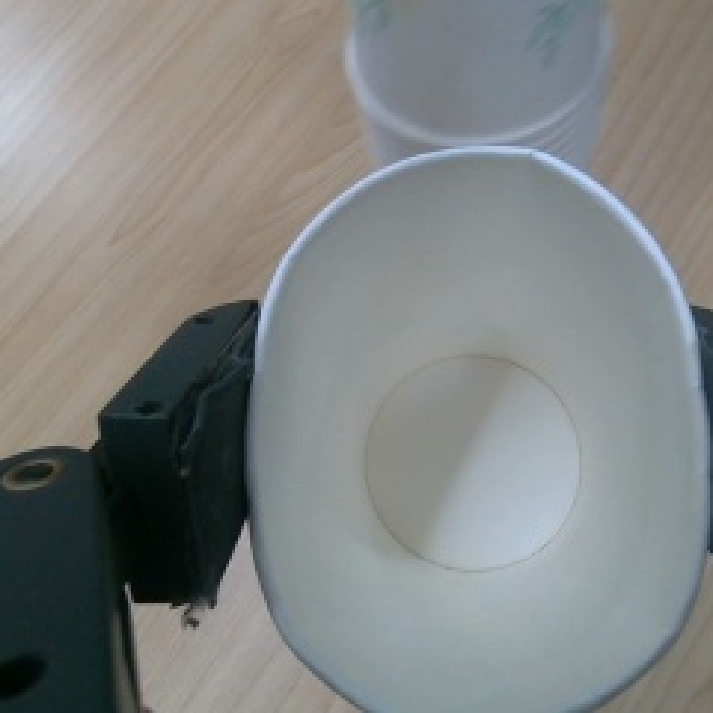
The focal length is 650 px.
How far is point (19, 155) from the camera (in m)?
0.312
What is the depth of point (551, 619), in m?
0.097
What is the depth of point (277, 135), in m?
0.298
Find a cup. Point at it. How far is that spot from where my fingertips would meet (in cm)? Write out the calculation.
Where the fingertips would meet: at (476, 368), depth ≈ 11.2 cm
Cup: at (473, 447), depth ≈ 13.2 cm
Forward = object depth - fingertip depth = 13.2 - 11.2 = 2.0 cm
Right of the fingertips ≈ 0.1 cm
Down from the fingertips ≈ 1.7 cm
Distance = √(forward² + right² + down²) = √(2.0² + 0.1² + 1.7²) = 2.6 cm
